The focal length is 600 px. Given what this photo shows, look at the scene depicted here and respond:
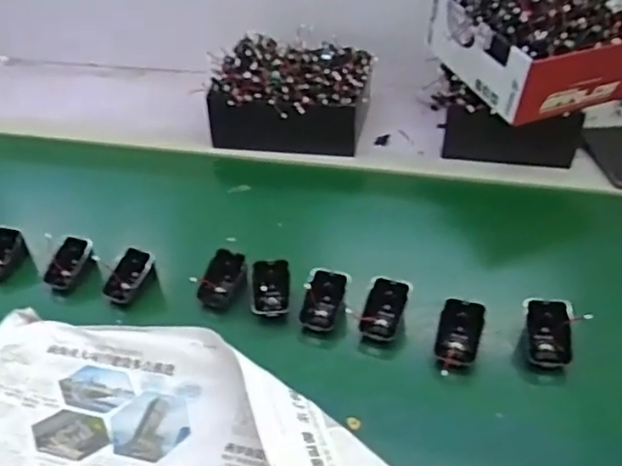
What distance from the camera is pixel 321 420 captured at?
51.1 centimetres

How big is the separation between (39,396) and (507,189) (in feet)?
2.27

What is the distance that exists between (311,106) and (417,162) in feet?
0.62

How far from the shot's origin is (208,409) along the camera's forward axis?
0.57m

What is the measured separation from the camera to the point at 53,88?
1260 mm

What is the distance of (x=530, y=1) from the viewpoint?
0.82 meters

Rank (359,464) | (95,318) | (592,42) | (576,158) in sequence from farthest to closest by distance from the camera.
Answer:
(576,158), (592,42), (95,318), (359,464)

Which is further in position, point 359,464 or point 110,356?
point 110,356

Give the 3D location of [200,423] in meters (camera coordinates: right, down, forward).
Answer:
(-0.106, 0.183, 0.559)

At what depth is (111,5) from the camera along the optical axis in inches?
50.49

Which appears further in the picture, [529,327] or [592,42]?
[592,42]

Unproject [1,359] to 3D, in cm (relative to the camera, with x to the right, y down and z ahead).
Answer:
(-33.0, 13.4, 61.3)

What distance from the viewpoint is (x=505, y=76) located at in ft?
2.65

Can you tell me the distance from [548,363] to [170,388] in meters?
0.38

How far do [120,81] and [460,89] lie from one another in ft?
2.30

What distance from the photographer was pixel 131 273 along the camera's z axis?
2.346ft

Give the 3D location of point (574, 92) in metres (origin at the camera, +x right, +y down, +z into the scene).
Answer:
(0.344, -0.182, 0.831)

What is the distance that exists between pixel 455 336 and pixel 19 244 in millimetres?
550

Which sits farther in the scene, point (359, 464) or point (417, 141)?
point (417, 141)

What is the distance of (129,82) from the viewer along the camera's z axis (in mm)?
1232

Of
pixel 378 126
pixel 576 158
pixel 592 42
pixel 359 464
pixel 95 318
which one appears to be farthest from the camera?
pixel 378 126

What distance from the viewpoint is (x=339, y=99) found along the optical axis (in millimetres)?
918

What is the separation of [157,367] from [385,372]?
0.783 ft
